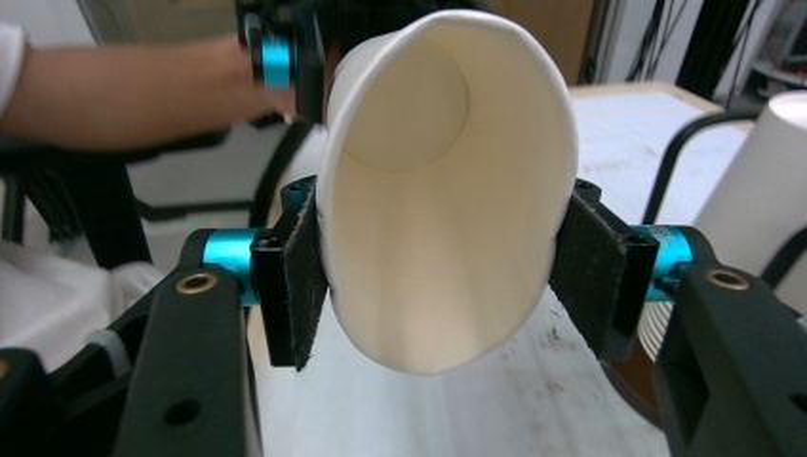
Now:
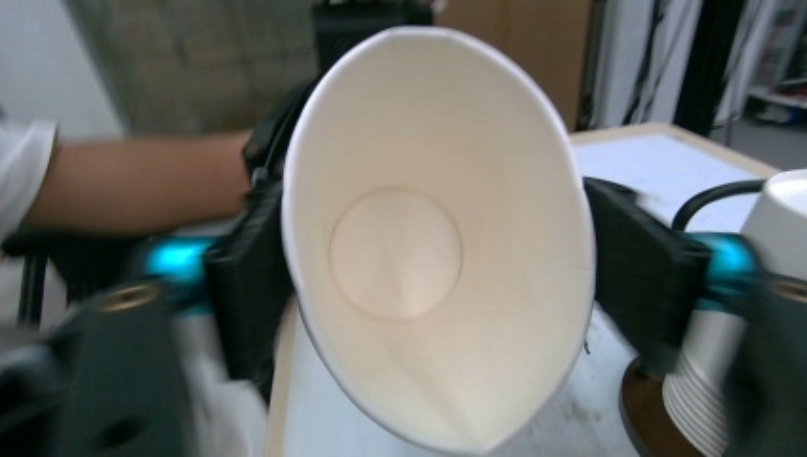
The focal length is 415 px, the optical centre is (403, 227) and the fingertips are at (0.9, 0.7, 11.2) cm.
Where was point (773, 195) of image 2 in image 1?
[773, 111]
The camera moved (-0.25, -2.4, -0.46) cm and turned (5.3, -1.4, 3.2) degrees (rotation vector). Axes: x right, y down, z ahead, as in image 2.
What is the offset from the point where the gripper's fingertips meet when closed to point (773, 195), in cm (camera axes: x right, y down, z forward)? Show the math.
Match in image 1: (773, 111)
Lens distortion: small
Corrected for the turn = (773, 111) rotated by (-5.3, 1.4, -3.2) degrees = (776, 129)
Shift in y = 129 - 195 = -66 px
Pixels from centre = 129 - 227 = -98 px
Depth = (focal length * move down - pixels from centre * move ahead) / shift = (415 * (-2.4) - (-98) * (-0.46)) / (-66) = (-996 - 45.08) / (-66) = -1041.08 / (-66) = 15.8 cm
Right of the camera = (x - centre x) * depth / focal length = (773 - 403) * 15.8 / 415 = 14.1 cm
Down from the camera = (y - centre y) * depth / focal length = (195 - 227) * 15.8 / 415 = -1.2 cm
Offset = (right, down, depth) - fingertips = (14.1, -1.2, 15.8) - (0.9, 0.7, 11.2) = (13.2, -1.9, 4.6) cm
Would closing now pinch that exact spot? no
